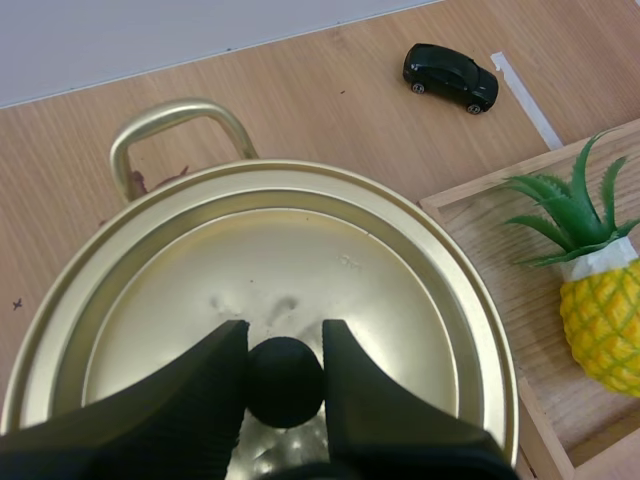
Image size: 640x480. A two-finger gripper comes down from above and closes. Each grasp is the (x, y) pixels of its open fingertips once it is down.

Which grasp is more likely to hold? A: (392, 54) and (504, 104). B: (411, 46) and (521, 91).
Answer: A

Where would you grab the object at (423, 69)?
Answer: [[390, 61], [503, 104]]

